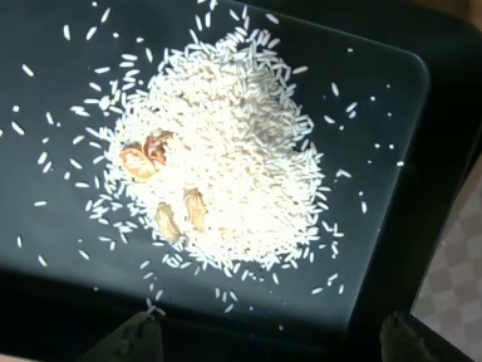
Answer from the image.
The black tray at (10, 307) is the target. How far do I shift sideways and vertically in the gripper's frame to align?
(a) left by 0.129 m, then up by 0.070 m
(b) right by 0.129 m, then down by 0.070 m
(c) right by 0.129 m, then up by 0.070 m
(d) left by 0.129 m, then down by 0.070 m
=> d
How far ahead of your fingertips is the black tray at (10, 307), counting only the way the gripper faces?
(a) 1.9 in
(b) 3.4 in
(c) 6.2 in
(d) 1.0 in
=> b
